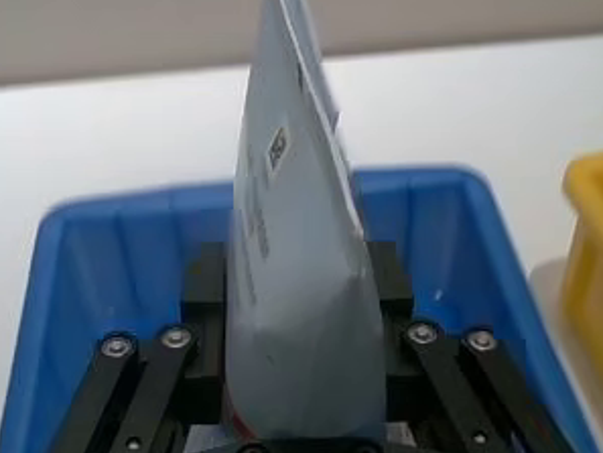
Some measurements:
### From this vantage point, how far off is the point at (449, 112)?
Approximately 513 millimetres.

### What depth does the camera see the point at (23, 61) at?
Close to 519 millimetres.

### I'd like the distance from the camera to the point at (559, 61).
It's 548 millimetres away.

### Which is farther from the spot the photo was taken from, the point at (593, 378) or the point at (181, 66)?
I think the point at (181, 66).

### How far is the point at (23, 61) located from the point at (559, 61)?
I'd say 361 millimetres.

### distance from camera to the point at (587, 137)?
Approximately 494 millimetres.

